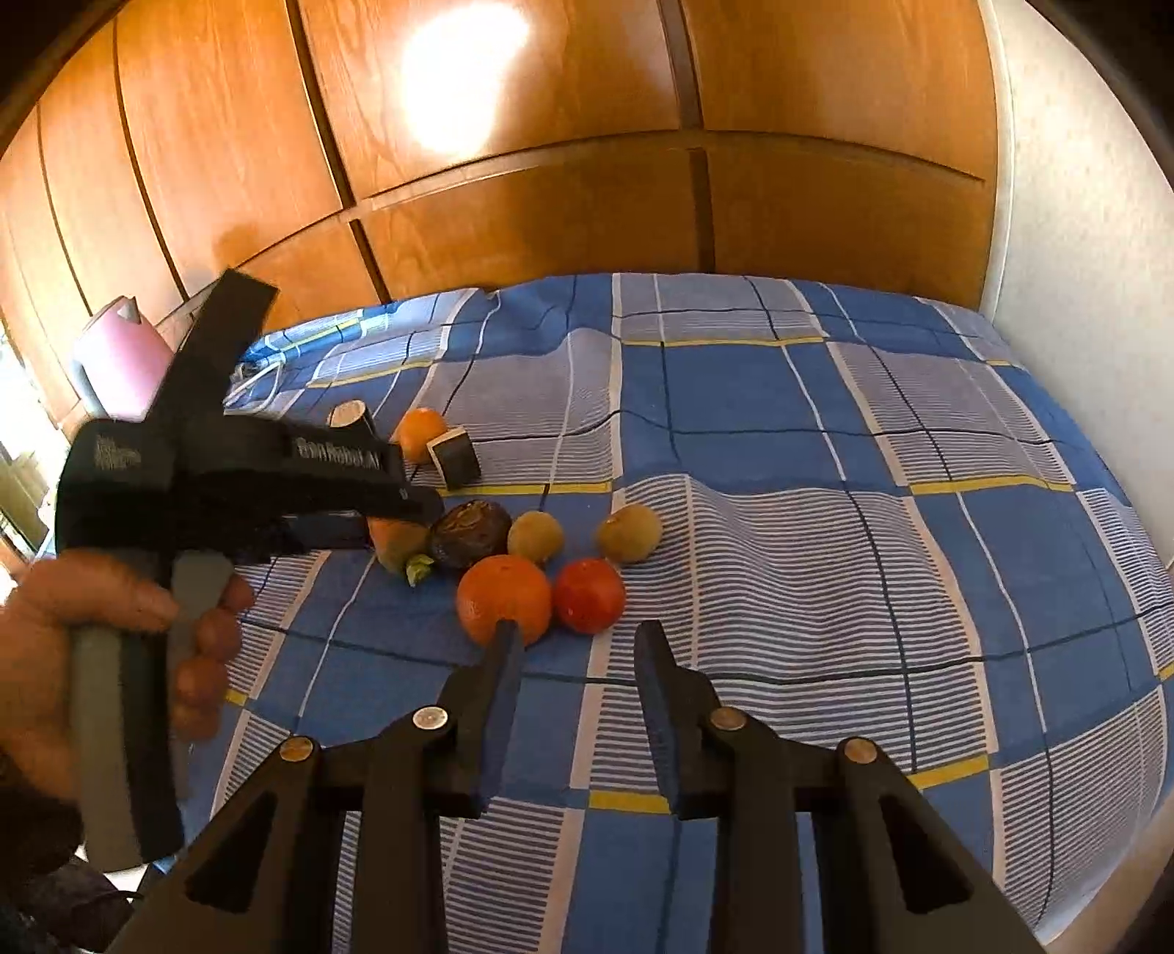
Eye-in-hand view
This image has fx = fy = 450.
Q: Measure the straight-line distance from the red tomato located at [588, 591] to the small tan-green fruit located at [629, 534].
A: 4 centimeters
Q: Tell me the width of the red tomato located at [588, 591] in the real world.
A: 3 centimeters
